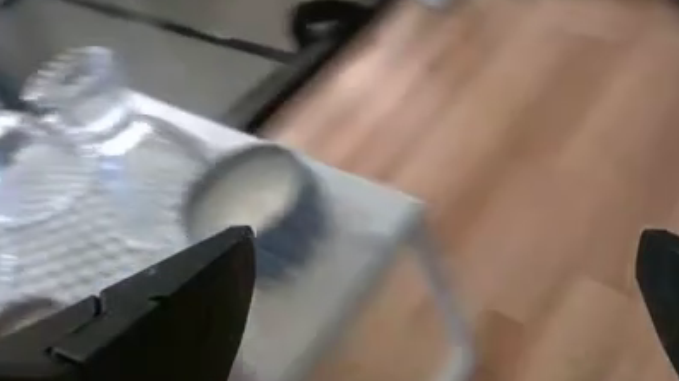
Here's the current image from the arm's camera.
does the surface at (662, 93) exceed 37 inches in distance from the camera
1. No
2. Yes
1
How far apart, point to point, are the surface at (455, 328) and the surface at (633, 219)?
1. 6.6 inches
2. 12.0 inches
1
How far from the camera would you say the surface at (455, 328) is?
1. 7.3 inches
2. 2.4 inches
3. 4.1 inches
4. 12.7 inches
4
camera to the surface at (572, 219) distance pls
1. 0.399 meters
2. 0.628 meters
1
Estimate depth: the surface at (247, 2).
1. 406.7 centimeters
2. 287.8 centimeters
2
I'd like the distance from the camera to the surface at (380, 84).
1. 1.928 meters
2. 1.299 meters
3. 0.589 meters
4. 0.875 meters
3
